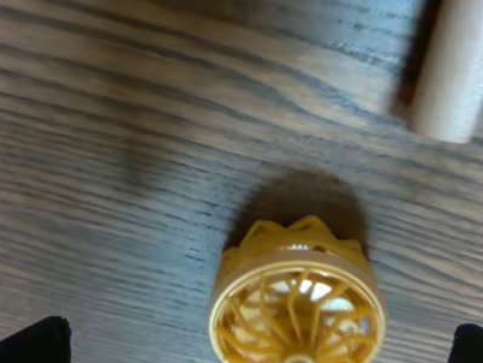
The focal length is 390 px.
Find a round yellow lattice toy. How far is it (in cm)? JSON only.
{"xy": [298, 319], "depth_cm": 10.5}
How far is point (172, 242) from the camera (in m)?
0.128
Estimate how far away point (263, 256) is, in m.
0.105
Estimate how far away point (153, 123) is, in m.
0.111
